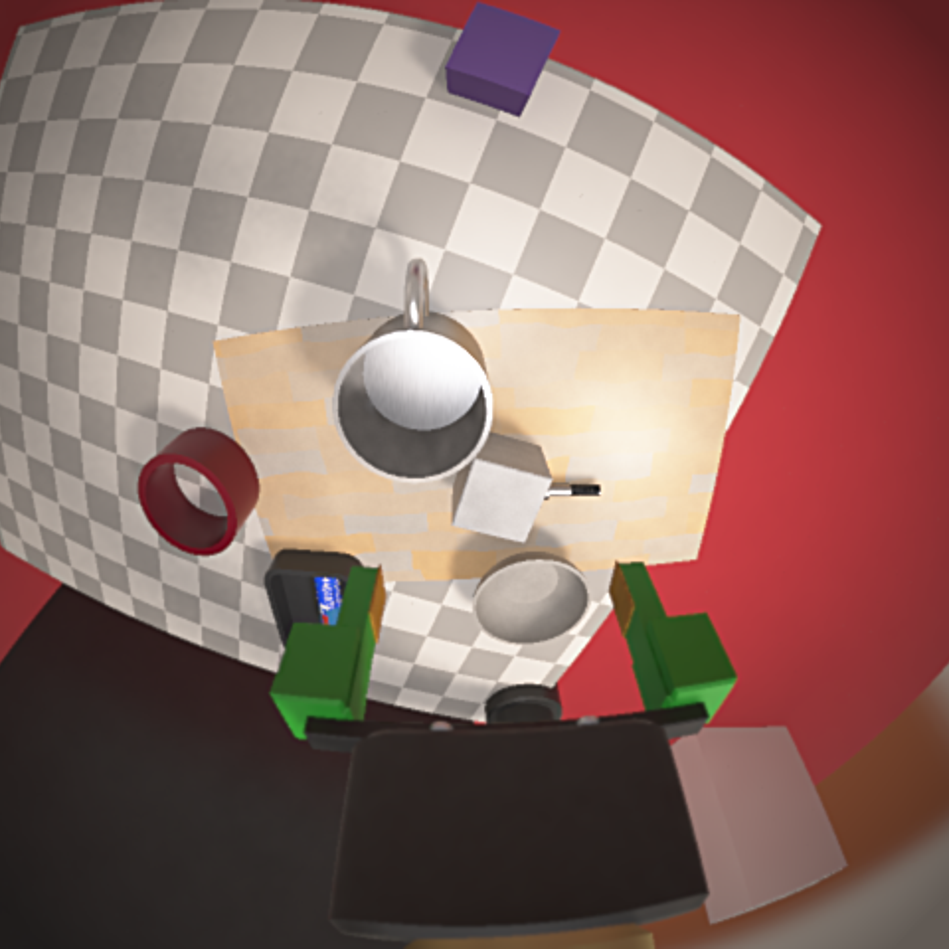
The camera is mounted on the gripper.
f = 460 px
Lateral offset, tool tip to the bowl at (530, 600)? Just about 4.6 centimeters right.
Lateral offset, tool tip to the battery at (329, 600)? Just about 13.1 centimeters left.
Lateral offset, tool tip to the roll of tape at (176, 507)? Just about 25.8 centimeters left.
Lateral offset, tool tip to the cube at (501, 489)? Just about 1.1 centimeters right.
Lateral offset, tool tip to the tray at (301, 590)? Just about 16.5 centimeters left.
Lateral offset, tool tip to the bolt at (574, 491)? Just about 7.0 centimeters right.
